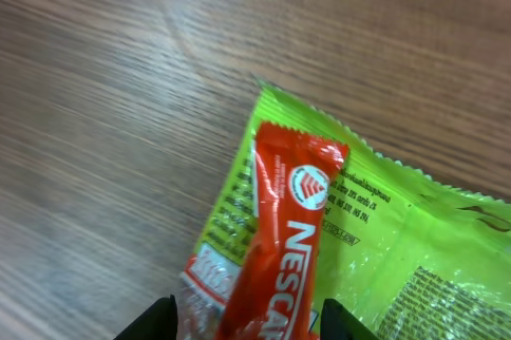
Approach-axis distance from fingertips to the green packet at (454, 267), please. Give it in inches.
0.8in.
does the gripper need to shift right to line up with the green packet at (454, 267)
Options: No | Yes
Yes
